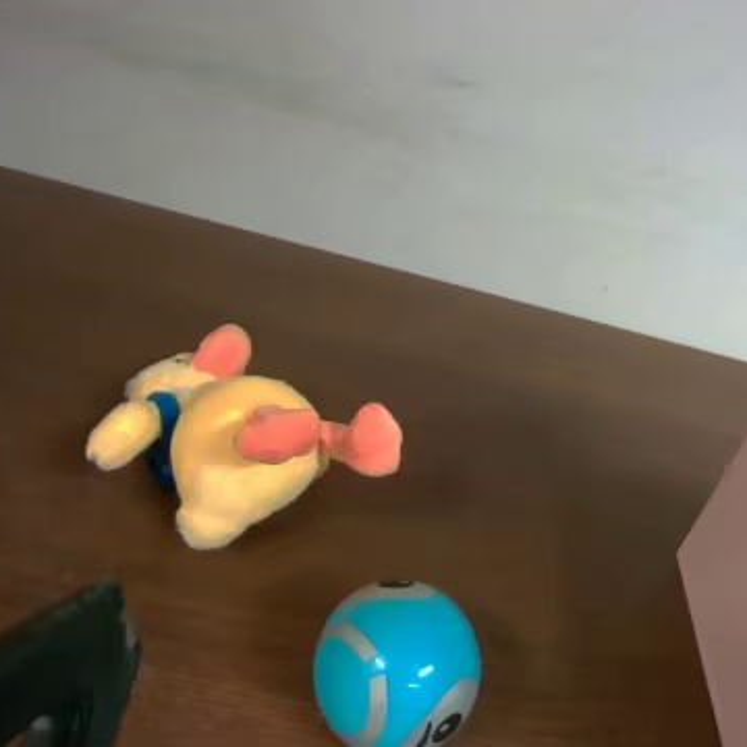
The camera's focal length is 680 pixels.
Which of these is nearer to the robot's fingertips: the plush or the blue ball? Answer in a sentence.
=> I'd say the blue ball.
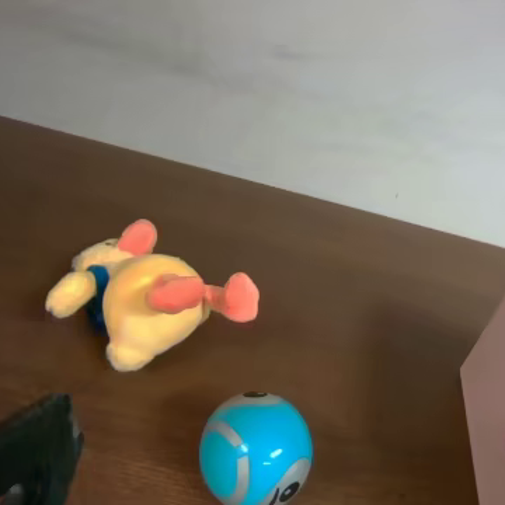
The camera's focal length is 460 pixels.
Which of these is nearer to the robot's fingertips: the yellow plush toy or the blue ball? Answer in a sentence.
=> I'd say the blue ball.
